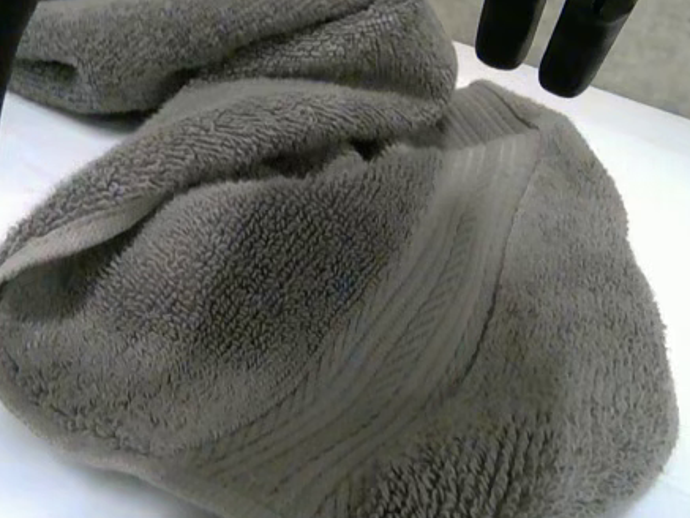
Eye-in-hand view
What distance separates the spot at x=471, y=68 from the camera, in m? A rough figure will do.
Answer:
It's about 0.61 m away.
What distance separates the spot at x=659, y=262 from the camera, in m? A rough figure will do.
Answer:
It's about 0.37 m away.
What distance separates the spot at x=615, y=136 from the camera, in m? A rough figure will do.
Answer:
It's about 0.53 m away.
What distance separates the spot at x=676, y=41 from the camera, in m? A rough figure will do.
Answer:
It's about 0.60 m away.
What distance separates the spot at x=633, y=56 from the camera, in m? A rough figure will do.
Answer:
It's about 0.62 m away.
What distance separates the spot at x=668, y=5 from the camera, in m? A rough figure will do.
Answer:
It's about 0.59 m away.
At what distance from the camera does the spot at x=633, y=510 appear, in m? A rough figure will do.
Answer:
About 0.24 m from the camera.
